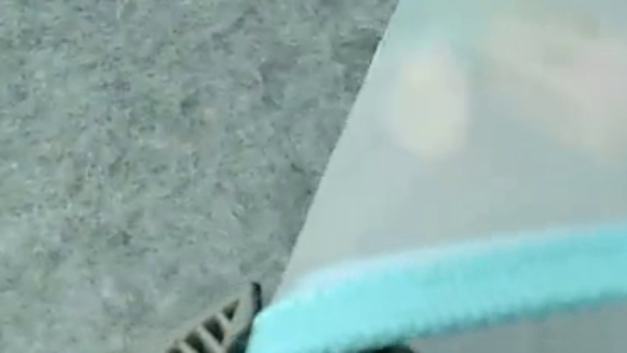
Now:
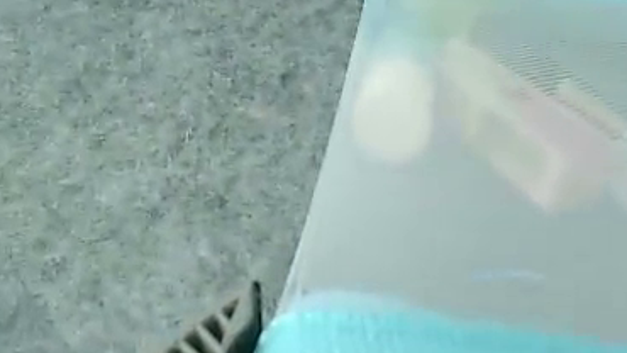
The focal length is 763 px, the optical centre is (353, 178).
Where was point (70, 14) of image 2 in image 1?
out of view
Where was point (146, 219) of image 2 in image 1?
[47, 264]
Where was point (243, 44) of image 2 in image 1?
[140, 75]
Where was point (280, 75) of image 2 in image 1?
[180, 103]
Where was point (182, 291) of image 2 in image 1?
[87, 335]
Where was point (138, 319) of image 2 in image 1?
out of view
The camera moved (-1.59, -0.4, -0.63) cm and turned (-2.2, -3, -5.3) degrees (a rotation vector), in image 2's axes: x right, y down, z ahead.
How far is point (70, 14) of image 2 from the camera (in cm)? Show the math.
In image 1: out of view, so can't triangulate
Depth by eye ≈ 27.9 cm
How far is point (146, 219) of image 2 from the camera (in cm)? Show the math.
In image 1: (47, 264)
Lens distortion: small
Without the rotation = (47, 264) rotated by (2.2, 3, 5.3) degrees = (88, 207)
Parallax in x = 88 - 146 = -58 px
Pixels from centre = 88 - 353 = -265 px
Depth = (focal length · move right - pixels from centre · move ahead) / parallax = (763 · (-1.59) - (-265) · (-0.63)) / (-58) = (-1213.17 - 166.95) / (-58) = -1380.12 / (-58) = 23.8 cm
